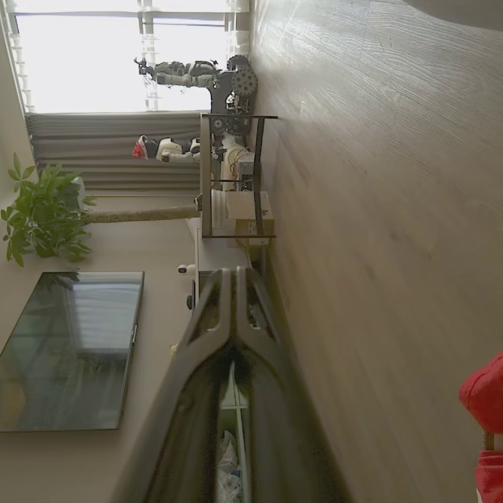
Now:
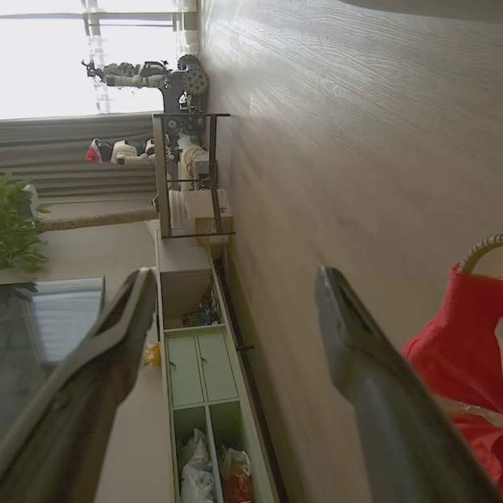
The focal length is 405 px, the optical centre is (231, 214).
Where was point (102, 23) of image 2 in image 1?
[156, 21]
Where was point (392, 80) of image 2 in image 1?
[461, 93]
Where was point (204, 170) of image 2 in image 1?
[247, 171]
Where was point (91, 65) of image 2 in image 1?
[143, 63]
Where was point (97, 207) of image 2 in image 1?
[140, 202]
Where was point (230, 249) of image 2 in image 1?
[269, 252]
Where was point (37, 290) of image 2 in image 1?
[79, 280]
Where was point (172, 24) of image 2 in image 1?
[224, 24]
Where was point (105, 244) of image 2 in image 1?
[145, 239]
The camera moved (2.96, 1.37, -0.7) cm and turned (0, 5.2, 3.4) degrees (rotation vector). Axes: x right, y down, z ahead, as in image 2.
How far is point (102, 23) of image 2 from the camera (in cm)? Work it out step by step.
Match in image 1: (156, 21)
Lens distortion: small
Without the rotation = (156, 21) rotated by (0, -5.2, -3.4) degrees = (106, 23)
Shift in x = 106 - 102 = 4 px, too small to triangulate
Depth ≈ 342.3 cm
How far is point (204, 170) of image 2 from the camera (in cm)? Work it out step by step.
Match in image 1: (247, 171)
Lens distortion: small
Without the rotation = (247, 171) rotated by (0, -5.2, -3.4) degrees = (208, 171)
Shift in x = 208 - 204 = 4 px, too small to triangulate
Depth ≈ 289.7 cm
